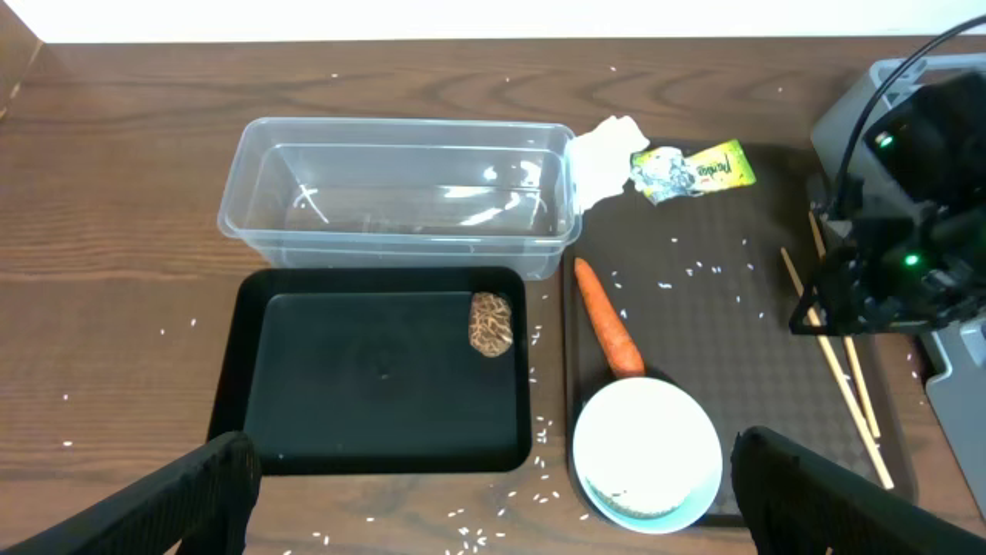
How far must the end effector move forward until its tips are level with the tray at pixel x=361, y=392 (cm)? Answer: Still 30.2 cm.
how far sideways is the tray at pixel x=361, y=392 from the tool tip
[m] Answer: Roughly 0.127 m left for the tray at pixel x=361, y=392.
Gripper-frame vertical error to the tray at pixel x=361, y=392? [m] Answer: The up/down offset of the tray at pixel x=361, y=392 from the tool axis, in the gripper frame, is 0.230 m down.
